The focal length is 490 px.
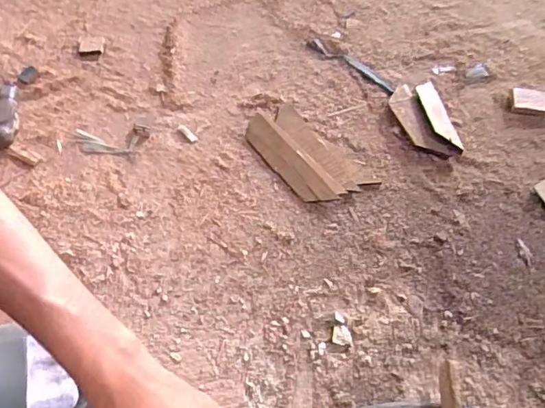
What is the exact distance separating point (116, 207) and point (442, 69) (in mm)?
496

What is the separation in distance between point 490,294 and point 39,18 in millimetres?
794

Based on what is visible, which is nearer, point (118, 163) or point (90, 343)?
point (90, 343)

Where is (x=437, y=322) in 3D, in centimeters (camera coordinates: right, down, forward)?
(17.4, 12.5, 52.2)

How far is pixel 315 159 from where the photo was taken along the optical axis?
2.068 ft

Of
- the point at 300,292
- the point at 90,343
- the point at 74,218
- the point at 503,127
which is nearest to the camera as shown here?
the point at 90,343

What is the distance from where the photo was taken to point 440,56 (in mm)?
732

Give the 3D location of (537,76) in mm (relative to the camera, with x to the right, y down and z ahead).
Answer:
(384, -186, 716)

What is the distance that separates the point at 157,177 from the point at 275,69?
0.807ft

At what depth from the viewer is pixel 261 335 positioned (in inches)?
20.44

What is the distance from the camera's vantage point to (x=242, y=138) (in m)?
0.668

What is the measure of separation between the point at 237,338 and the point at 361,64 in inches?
17.26

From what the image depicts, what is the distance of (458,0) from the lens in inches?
31.48

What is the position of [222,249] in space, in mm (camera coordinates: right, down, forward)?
(-58, 53, 575)

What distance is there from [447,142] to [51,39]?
0.622 m

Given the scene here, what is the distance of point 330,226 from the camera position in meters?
0.589

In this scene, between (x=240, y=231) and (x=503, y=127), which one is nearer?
(x=240, y=231)

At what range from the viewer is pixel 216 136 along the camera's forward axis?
668 mm

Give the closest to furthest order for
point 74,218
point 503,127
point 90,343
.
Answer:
point 90,343 < point 74,218 < point 503,127

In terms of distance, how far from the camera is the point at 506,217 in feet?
1.942

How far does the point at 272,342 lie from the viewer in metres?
0.515

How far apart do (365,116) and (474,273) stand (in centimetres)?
25.3
